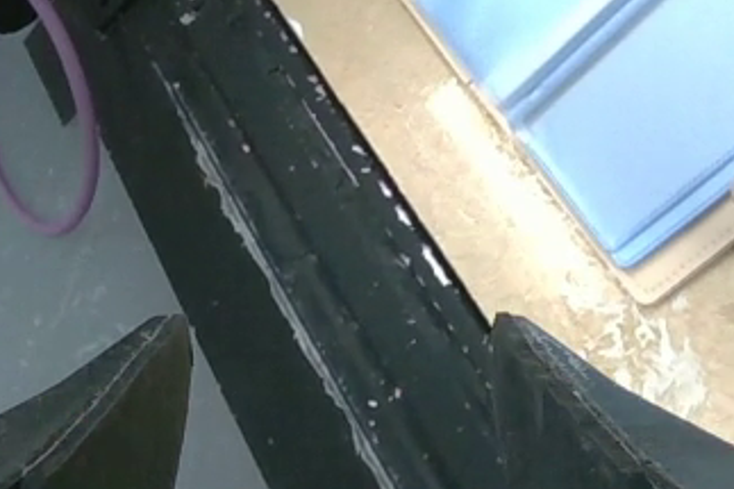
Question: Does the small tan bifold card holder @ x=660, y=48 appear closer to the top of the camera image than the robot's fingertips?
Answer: Yes.

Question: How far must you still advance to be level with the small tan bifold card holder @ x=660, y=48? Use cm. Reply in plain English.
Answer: For the fingertips to be even with the small tan bifold card holder, the arm must advance 14.2 centimetres.

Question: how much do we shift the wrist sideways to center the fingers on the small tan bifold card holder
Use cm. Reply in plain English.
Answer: Measured left/right from the fingertips, the small tan bifold card holder sits 10.1 centimetres right.

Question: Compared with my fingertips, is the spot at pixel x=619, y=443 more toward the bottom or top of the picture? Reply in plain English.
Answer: The spot at pixel x=619, y=443 is closer to the bottom edge than the fingertips.

